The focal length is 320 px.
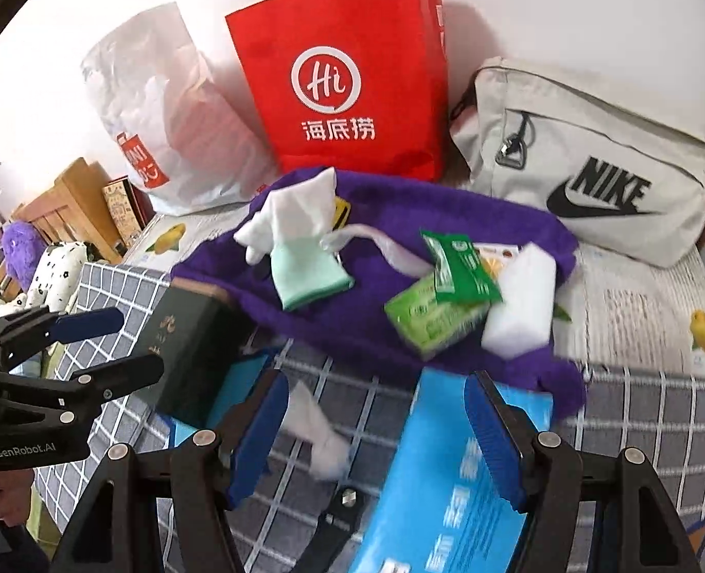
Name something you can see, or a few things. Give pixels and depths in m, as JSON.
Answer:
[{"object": "grey Nike pouch", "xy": [602, 169], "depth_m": 0.226}, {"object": "blue pack", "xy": [447, 504], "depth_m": 0.133}, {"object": "white sponge block", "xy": [519, 304], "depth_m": 0.206}]

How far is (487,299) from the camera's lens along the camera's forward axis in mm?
225

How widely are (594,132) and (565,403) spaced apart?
26.0cm

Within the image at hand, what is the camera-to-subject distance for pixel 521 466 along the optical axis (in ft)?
0.203

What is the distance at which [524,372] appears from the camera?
0.632ft

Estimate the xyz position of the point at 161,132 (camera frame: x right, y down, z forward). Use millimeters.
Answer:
(-244, -193, 312)

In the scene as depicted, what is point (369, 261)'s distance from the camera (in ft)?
1.055

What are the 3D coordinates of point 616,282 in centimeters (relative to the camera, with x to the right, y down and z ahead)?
(27.7, -0.6, 24.9)

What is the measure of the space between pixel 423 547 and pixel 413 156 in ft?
1.199

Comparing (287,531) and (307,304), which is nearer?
(287,531)

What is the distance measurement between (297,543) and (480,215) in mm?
351

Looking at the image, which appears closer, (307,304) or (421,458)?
(421,458)

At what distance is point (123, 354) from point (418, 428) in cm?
35.6

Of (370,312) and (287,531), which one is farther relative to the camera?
(370,312)

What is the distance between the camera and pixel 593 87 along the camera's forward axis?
206 mm

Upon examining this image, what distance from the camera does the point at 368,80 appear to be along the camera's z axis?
282 millimetres

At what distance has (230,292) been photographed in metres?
0.268

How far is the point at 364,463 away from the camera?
0.209 meters
